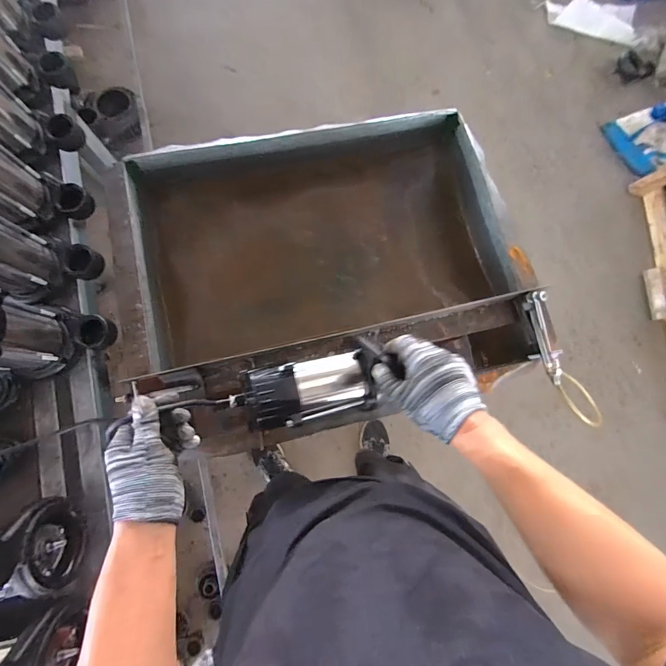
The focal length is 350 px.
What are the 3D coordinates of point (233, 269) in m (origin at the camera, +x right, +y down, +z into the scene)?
(-0.232, -0.147, 0.809)

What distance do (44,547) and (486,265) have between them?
89.5 cm

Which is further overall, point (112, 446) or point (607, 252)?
point (607, 252)

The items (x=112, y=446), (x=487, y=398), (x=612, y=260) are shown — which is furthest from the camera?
(x=612, y=260)

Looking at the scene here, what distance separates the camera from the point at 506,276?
69.8 cm

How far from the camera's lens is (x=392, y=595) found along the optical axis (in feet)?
0.873

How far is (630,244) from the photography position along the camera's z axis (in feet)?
5.056

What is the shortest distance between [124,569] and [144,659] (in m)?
0.075

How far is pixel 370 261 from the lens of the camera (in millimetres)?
854

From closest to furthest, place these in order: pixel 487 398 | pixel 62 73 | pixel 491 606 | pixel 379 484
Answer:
pixel 491 606, pixel 379 484, pixel 62 73, pixel 487 398

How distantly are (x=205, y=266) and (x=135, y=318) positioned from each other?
0.226 m

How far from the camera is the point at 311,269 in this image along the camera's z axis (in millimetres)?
849

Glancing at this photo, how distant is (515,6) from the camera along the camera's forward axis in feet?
5.556

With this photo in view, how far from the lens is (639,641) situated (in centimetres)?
29.1

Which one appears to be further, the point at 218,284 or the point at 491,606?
the point at 218,284

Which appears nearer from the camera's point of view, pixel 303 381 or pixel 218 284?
pixel 303 381

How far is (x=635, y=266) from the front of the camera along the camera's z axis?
1512mm

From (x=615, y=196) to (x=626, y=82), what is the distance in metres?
0.599

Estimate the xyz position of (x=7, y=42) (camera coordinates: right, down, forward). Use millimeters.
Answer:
(-557, -497, 596)

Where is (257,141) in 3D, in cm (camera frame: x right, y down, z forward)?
(-15.7, -39.7, 72.4)

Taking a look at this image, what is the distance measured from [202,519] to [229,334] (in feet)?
2.678

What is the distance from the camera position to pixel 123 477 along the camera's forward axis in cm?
36.7

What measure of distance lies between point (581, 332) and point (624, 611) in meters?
1.420
